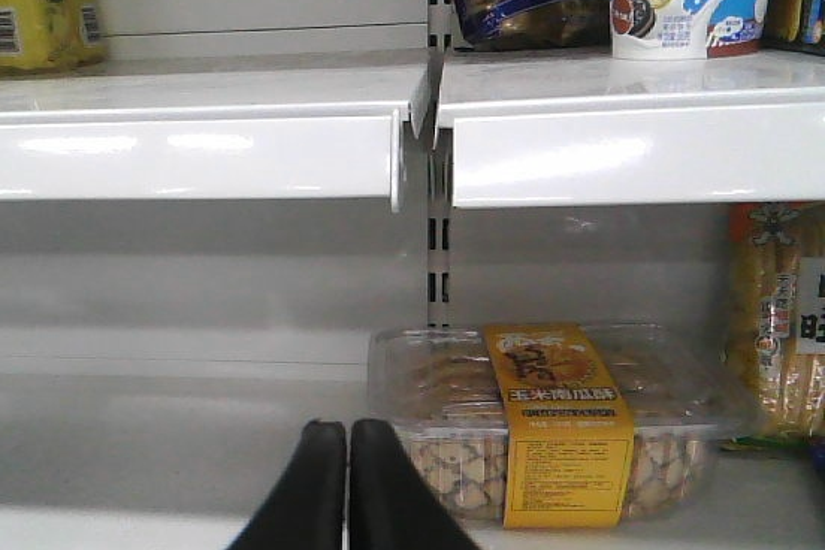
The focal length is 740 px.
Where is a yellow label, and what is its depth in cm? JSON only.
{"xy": [567, 411], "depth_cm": 44.5}
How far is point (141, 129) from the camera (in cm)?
26.9
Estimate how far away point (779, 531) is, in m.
0.473
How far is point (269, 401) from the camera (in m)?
0.664
